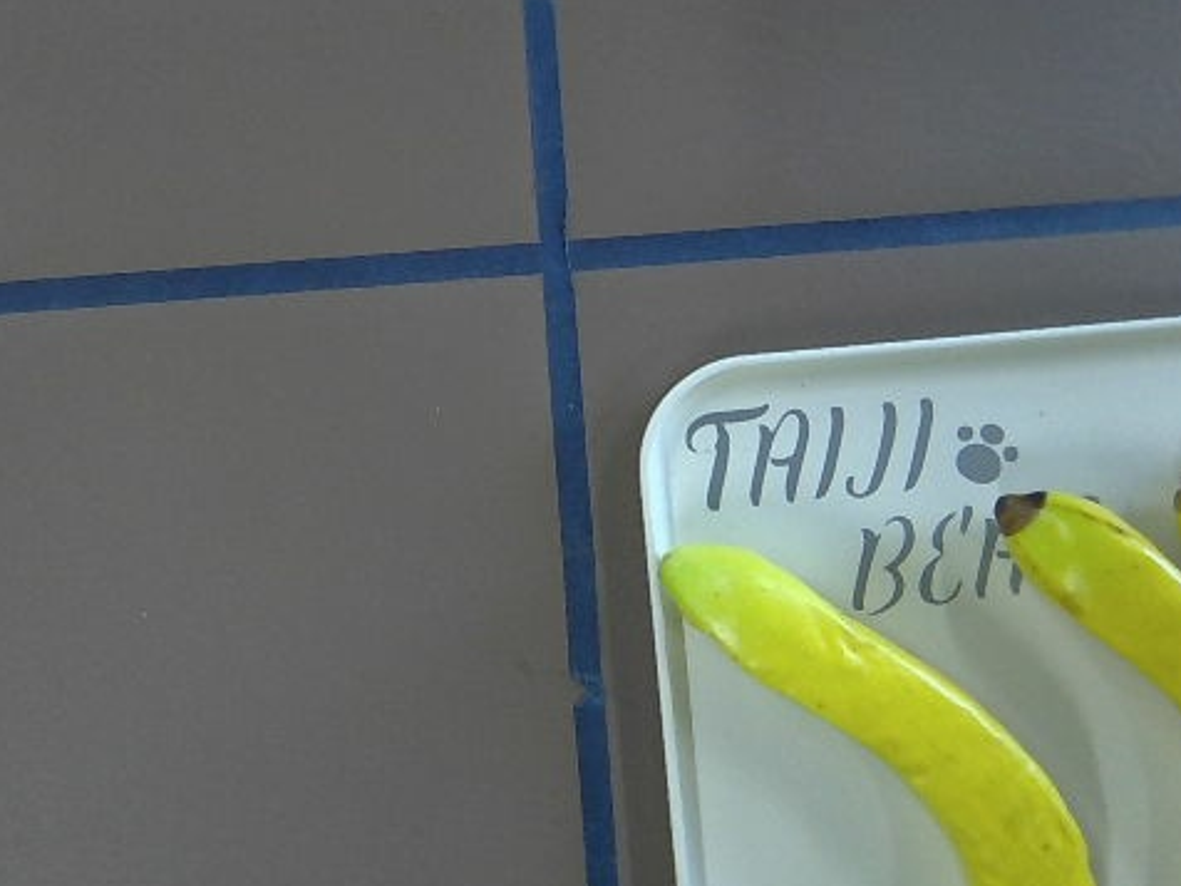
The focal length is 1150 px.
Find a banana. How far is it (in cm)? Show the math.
Position in the image: (1073, 544)
Opposite edges: (1098, 635), (1167, 561)
Apparent size = √((1167 − 1098)² + (635 − 561)²) = 101 px
Actual size ≈ 2.9 cm
Distance = focal length × actual size / apparent size = 1150 × 2.9 / 101 = 33.0 cm
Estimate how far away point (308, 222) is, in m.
0.360
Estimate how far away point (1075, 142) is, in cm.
36.4
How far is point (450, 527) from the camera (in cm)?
36.2
